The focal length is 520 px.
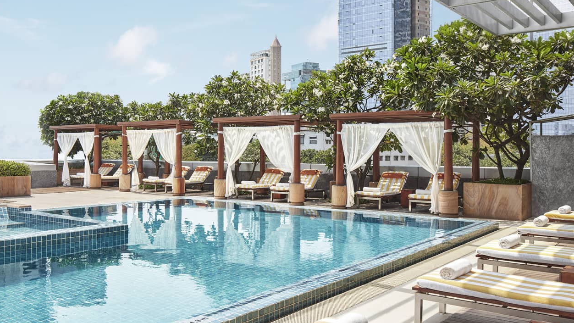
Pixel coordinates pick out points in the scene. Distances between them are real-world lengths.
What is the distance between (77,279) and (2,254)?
1752 mm

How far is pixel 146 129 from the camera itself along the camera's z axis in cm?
1757

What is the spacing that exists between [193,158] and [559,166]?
882 inches

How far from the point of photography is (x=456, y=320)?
392 cm

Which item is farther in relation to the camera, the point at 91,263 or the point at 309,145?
the point at 309,145

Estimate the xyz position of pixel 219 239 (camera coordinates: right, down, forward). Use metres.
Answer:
(-1.05, 1.23, 8.05)

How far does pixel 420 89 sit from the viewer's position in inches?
425

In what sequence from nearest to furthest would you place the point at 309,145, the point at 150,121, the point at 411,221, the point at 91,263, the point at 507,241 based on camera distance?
the point at 507,241, the point at 91,263, the point at 411,221, the point at 150,121, the point at 309,145

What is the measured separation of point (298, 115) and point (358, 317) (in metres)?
10.4

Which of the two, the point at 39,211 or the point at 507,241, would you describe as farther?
the point at 39,211

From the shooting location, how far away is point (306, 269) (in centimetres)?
605

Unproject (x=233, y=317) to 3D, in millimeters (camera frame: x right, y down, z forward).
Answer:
(-401, 1157, 3807)

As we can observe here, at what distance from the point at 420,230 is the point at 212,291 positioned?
191 inches

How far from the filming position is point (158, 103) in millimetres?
20372

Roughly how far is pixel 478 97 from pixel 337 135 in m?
3.47

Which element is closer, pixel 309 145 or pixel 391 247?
pixel 391 247

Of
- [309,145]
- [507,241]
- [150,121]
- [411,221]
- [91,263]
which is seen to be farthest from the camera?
[309,145]

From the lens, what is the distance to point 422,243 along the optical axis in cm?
702

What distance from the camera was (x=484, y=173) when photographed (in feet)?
42.1

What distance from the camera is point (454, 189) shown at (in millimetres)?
11667

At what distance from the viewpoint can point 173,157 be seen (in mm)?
16209

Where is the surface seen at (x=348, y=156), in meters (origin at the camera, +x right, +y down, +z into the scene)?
(1.47, -0.12, 12.30)

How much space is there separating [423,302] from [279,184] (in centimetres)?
958
